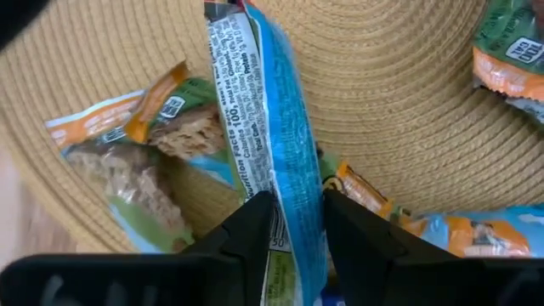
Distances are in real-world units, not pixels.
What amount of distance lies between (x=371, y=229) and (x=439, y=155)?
3.15 inches

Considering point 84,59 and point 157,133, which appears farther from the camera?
point 84,59

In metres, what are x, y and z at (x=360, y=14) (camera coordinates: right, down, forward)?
(0.041, -0.066, 0.129)

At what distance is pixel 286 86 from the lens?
0.322 ft

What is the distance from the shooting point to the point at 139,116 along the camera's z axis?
4.46 inches

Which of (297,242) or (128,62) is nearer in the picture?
(297,242)

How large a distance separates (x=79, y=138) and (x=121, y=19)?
0.07 metres

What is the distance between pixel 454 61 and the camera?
12.6cm

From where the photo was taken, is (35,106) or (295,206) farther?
(35,106)

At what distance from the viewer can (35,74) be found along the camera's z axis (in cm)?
14.4

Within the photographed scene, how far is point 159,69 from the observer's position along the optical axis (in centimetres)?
14.1

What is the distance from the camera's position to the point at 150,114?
11.3 cm

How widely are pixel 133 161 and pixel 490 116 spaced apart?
160 mm

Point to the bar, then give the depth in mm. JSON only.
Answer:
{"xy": [276, 144], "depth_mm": 97}

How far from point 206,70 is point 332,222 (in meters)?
0.10

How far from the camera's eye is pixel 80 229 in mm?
143

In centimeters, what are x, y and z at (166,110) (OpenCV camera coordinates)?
(-4.5, -1.9, 11.4)

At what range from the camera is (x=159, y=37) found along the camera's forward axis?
0.14 metres
